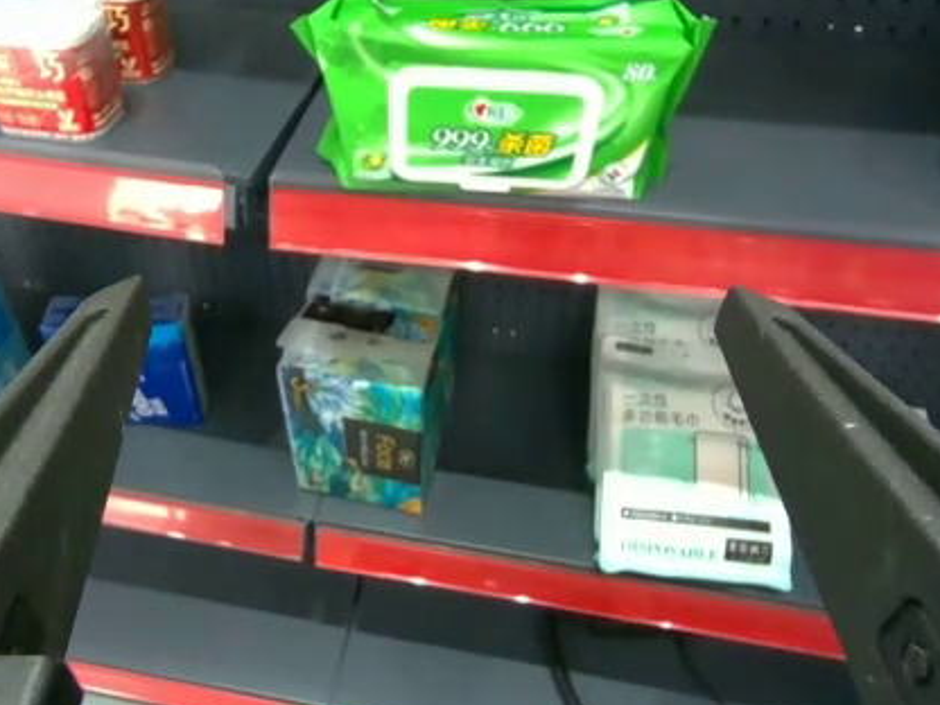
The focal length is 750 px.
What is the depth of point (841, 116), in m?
0.54
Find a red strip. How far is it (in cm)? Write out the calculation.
Location: (898, 283)
Opposite edges: (686, 293), (693, 226)
Apparent size = sqrt((693 - 686)^2 + (293 - 226)^2) = 67 px
Physical size: about 4.0 cm
Distance = focal length * physical size / apparent size = 750 * 4.0 / 67 = 44.8 cm
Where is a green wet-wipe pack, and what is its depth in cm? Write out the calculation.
Location: (498, 93)
Opposite edges: (329, 88), (681, 99)
Apparent size = sqrt((681 - 329)^2 + (99 - 88)^2) = 352 px
Physical size: about 19.5 cm
Distance = focal length * physical size / apparent size = 750 * 19.5 / 352 = 41.5 cm
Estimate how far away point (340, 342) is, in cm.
63.5
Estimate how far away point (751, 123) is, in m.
0.53
